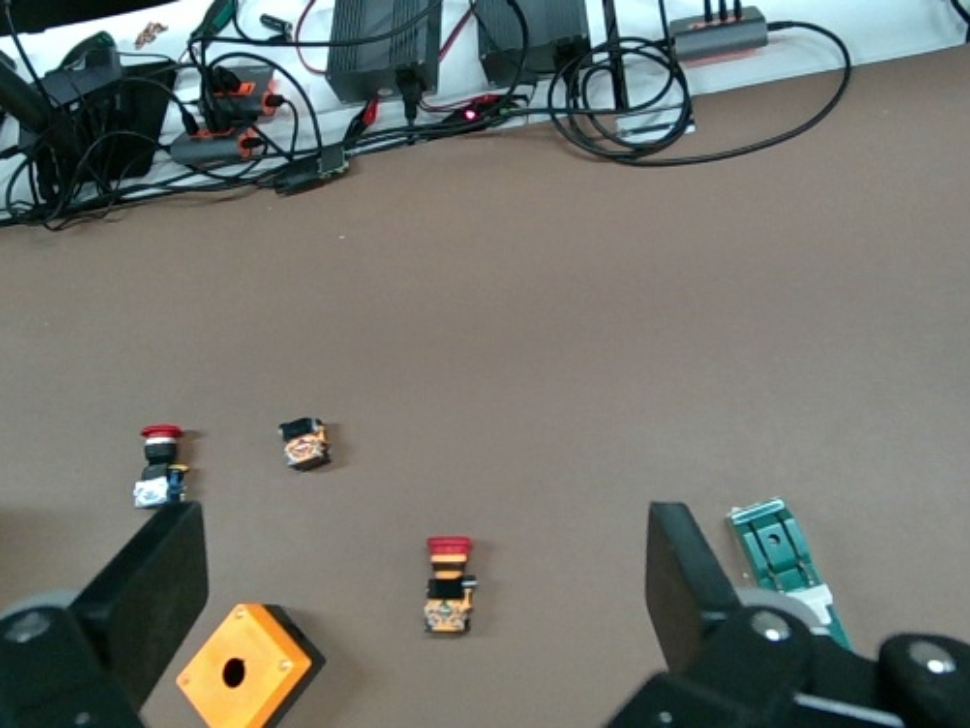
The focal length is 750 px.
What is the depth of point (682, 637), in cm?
12.4
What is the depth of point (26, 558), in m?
0.754
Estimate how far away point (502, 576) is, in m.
0.637
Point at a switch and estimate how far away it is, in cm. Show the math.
Position in the image: (785, 550)
Endpoints: (763, 587), (814, 564)
Span in pixels = sqrt((814 - 763)^2 + (587 - 564)^2) = 56 px
Physical span ≈ 4.1 cm
Distance from the camera = focal length * physical span / span in pixels = 750 * 4.1 / 56 = 54.9 cm
